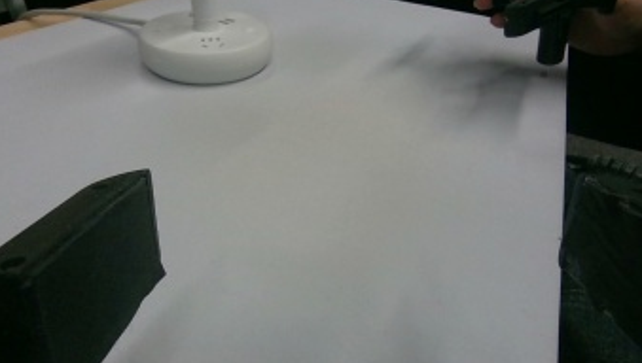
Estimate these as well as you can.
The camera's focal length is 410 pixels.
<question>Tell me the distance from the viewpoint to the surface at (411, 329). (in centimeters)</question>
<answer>17.9 cm</answer>
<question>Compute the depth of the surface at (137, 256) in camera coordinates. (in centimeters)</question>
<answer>8.4 cm</answer>
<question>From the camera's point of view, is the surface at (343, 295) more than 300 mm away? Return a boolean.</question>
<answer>false</answer>
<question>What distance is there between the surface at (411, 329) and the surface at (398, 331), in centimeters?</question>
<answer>0.6 cm</answer>
